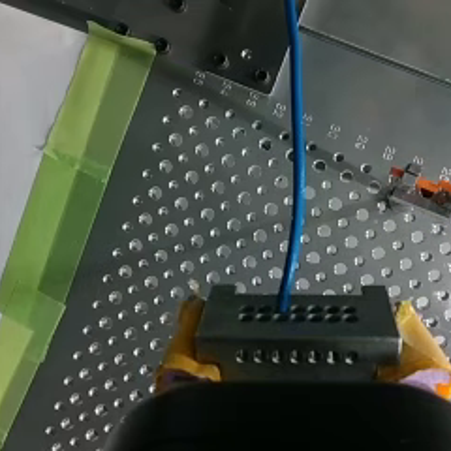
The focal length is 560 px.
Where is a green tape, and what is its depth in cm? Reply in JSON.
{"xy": [89, 128], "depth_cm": 39.9}
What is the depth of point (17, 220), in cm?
40.8
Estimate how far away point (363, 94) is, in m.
0.379
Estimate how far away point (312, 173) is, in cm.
38.5
